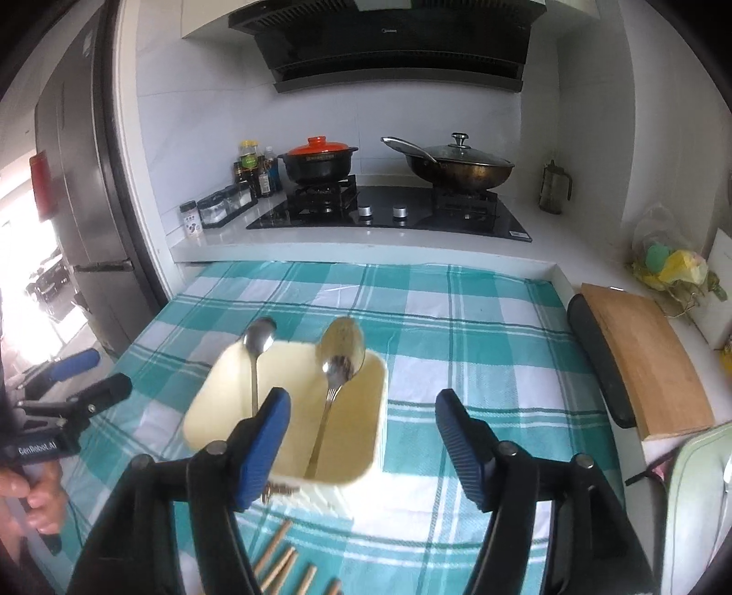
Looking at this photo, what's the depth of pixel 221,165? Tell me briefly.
Its depth is about 33.0 inches.
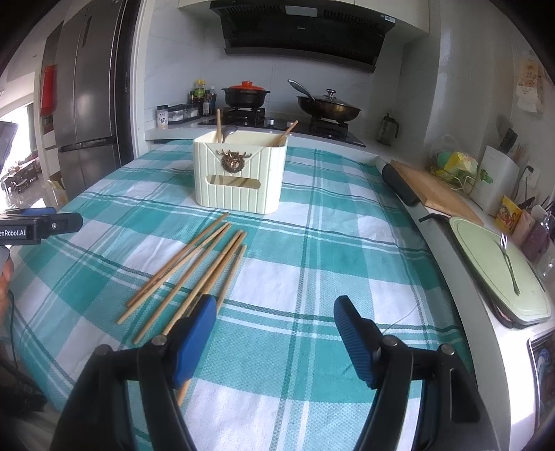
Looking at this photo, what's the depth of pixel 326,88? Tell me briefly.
Its depth is about 39.8 inches.
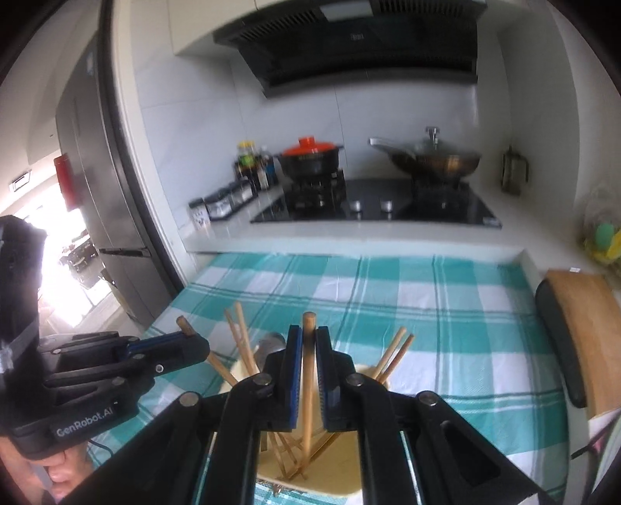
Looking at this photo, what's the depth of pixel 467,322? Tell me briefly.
Its depth is about 13.5 inches.
